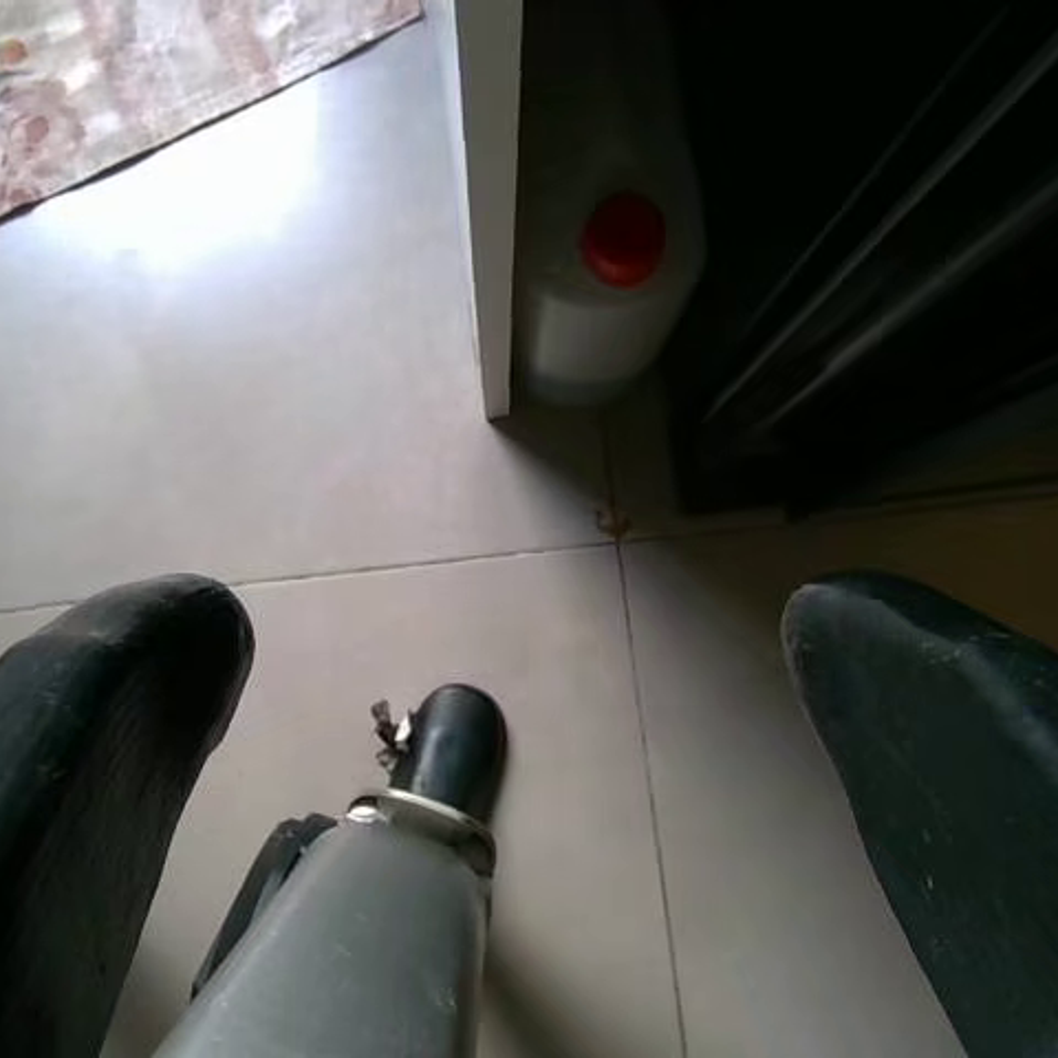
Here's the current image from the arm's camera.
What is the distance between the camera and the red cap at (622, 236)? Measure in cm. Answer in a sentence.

From the viewpoint of this photo, the red cap at (622, 236) is 45.9 centimeters away.

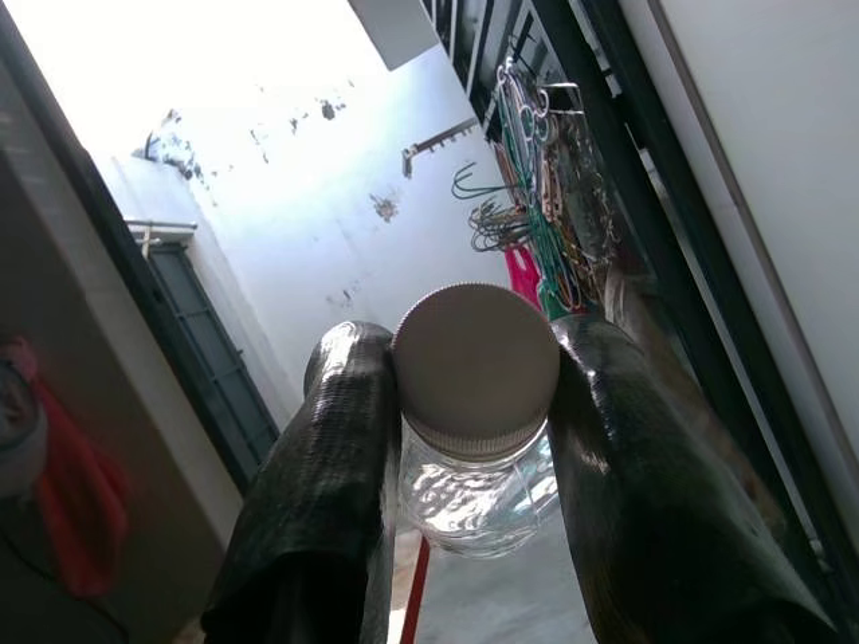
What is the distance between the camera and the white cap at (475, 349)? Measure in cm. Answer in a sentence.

From the viewpoint of this photo, the white cap at (475, 349) is 8.8 centimeters away.

